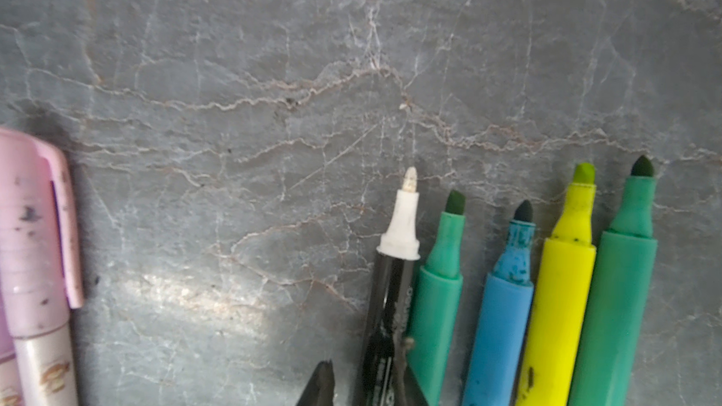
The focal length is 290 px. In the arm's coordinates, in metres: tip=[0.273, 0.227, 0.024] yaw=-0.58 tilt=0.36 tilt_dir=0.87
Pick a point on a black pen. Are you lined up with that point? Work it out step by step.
Black pen: at (389, 305)
Going straight down, the gripper lands at: (355, 352)
Error right in the picture ≈ 0.010 m
Error up in the picture ≈ 0.023 m
Picture right, in the arm's axes = (cos(yaw), sin(yaw)) = (cos(-0.58), sin(-0.58)) = (0.836, -0.548)
Picture up, in the arm's axes = (-sin(yaw), cos(yaw)) = (0.548, 0.836)
Move = error right × picture right + error up × picture up = 0.010 × (0.836, -0.548) + 0.023 × (0.548, 0.836) = (0.021, 0.014) m
Target = tip + move = (0.273, 0.227) + (0.021, 0.014) = (0.294, 0.241) m
Length of the move = √(0.021² + 0.014²) = 0.025 m
Lined up (within 0.02 m)? 0.025 ≥ 0.02, so no
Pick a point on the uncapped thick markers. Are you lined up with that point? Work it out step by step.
Uncapped thick markers: at (563, 322)
Going straight down, the gripper lands at: (355, 352)
Error right in the picture ≈ 0.070 m
Error up in the picture ≈ 0.015 m
Picture right, in the arm's axes = (cos(yaw), sin(yaw)) = (cos(-0.58), sin(-0.58)) = (0.836, -0.548)
Picture up, in the arm's axes = (-sin(yaw), cos(yaw)) = (0.548, 0.836)
Move = error right × picture right + error up × picture up = 0.070 × (0.836, -0.548) + 0.015 × (0.548, 0.836) = (0.067, -0.026) m
Target = tip + move = (0.273, 0.227) + (0.067, -0.026) = (0.340, 0.201) m
Length of the move = √(0.067² + (-0.026)²) = 0.072 m
Lined up (within 0.02 m)? 0.072 ≥ 0.02, so no
